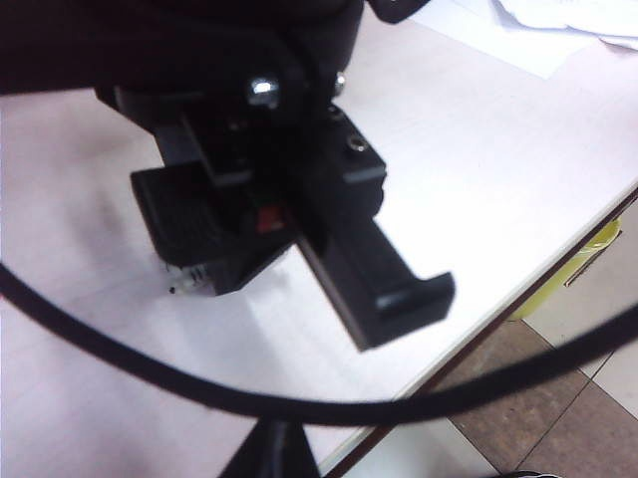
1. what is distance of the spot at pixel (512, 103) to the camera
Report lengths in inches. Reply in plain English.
The depth of the spot at pixel (512, 103) is 10.6 inches.
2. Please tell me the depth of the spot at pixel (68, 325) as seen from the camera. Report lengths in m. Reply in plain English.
The spot at pixel (68, 325) has a depth from the camera of 0.163 meters.
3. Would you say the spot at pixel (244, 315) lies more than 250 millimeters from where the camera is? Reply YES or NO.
NO
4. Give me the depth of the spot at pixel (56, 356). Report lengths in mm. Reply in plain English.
The distance between the lens and the spot at pixel (56, 356) is 160 millimeters.
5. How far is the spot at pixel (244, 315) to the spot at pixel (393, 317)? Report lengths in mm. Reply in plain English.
A string stretched from the spot at pixel (244, 315) to the spot at pixel (393, 317) would measure 111 millimeters.
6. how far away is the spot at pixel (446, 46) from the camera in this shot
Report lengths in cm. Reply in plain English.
The spot at pixel (446, 46) lies at roughly 30.3 centimeters from the camera.
